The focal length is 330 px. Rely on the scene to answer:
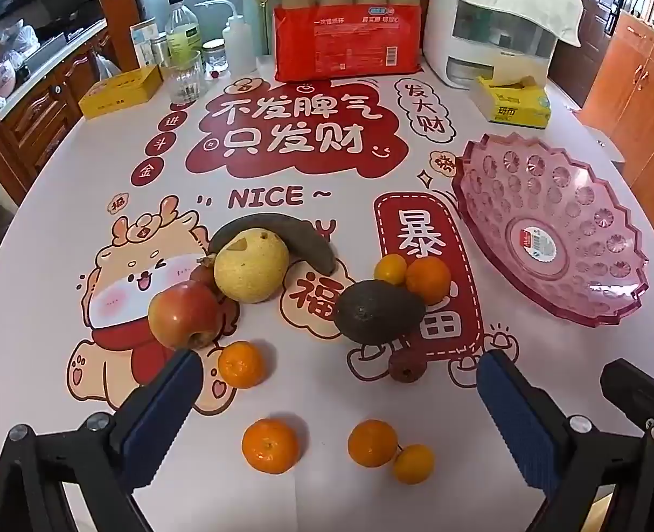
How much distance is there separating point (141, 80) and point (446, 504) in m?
0.822

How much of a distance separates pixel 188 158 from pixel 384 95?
0.351 metres

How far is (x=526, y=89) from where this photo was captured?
0.461 m

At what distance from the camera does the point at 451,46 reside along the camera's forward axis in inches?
18.68

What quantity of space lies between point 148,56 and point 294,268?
2.191ft

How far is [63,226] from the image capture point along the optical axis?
38.0 cm

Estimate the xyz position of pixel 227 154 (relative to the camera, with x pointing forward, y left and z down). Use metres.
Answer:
(0.442, 0.144, -0.158)

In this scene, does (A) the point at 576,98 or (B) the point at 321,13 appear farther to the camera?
(A) the point at 576,98

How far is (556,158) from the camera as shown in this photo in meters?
0.362

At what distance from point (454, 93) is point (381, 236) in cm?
40.1

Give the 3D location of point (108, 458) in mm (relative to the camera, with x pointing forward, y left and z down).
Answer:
(55, 51, 45)

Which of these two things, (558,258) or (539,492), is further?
(558,258)

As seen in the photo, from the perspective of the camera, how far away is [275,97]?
52.8 cm

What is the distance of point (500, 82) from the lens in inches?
18.29

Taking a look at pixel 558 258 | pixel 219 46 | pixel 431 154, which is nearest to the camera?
pixel 558 258

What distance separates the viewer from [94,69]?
126.6 cm

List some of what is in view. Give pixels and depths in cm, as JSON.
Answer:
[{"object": "avocado", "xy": [378, 311], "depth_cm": 26.8}, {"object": "printed tablecloth", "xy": [69, 228], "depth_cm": 37.7}, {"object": "banana", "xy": [308, 236], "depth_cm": 33.0}, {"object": "pear", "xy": [252, 266], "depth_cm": 27.8}, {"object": "apple", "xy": [185, 315], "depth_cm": 25.3}]

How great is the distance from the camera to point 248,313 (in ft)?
1.028
